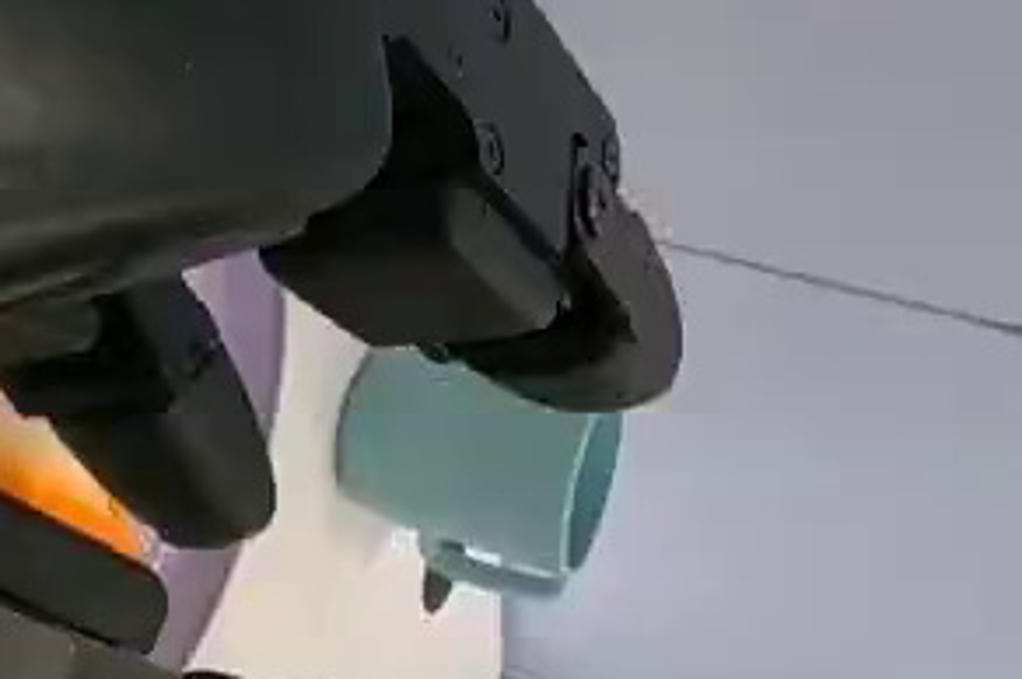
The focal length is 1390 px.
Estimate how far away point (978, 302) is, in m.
0.56
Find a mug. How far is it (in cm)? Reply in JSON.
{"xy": [481, 474], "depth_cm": 52.2}
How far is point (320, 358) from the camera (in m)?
0.52
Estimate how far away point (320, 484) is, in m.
0.55
